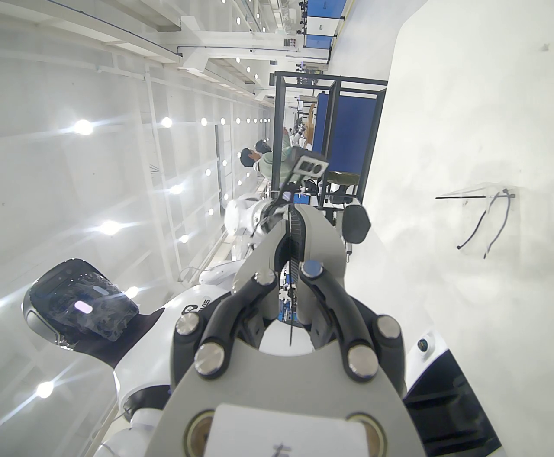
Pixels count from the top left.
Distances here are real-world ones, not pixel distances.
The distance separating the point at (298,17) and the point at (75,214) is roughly 6.80 m.
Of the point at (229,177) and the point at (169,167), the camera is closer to the point at (169,167).
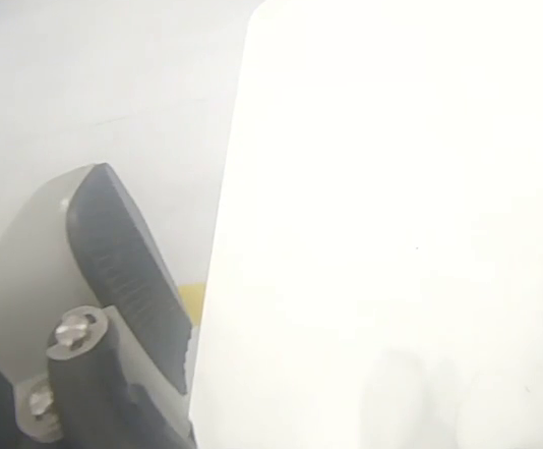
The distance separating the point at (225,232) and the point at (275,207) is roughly 0.04 m.
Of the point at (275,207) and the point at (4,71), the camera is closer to the point at (275,207).
